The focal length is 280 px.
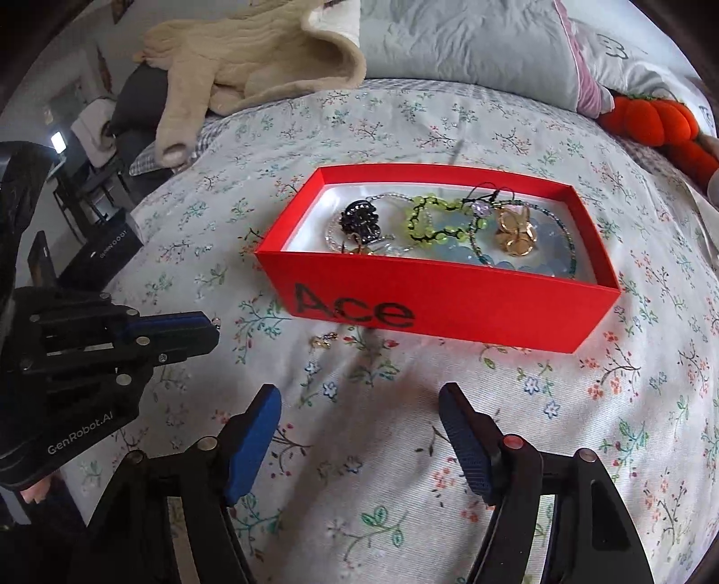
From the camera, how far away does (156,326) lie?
108mm

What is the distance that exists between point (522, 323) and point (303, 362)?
0.121 m

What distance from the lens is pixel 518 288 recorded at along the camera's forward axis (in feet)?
0.331

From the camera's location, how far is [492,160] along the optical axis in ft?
0.867

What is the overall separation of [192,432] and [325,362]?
9.4cm

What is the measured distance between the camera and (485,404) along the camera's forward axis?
12.1cm

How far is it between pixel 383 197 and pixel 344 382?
12.0 cm

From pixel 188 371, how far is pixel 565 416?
232mm

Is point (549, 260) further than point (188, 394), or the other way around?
point (188, 394)

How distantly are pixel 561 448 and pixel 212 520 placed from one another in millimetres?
147

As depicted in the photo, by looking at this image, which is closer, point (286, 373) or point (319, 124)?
point (286, 373)

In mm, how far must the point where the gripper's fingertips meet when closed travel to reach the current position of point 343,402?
17

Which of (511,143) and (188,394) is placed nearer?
(188,394)

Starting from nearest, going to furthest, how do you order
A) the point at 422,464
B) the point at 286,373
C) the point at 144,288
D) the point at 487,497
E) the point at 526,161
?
the point at 487,497 < the point at 422,464 < the point at 286,373 < the point at 144,288 < the point at 526,161

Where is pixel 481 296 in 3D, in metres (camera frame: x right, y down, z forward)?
(0.053, -0.008, 0.112)

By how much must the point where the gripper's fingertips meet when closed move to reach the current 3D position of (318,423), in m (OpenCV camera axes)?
(-0.023, 0.019, 0.007)

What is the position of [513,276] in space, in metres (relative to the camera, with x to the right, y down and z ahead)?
(0.060, -0.016, 0.097)

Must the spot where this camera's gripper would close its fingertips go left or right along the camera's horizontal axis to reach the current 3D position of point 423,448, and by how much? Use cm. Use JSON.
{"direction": "right", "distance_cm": 2.8}

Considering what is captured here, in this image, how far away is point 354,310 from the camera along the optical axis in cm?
15.0

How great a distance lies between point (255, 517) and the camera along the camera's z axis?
0.346 feet

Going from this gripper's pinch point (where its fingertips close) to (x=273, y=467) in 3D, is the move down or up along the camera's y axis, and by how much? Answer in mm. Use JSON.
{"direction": "down", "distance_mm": 41}

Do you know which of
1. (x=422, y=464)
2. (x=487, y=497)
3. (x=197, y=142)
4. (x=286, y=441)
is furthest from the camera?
(x=197, y=142)

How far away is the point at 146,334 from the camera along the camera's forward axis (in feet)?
0.331

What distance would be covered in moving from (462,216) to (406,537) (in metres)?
0.162

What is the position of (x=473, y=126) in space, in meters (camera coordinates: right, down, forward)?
(0.163, -0.272, 0.306)

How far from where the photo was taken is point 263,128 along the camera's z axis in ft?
1.462

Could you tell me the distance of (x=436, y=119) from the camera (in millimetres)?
323
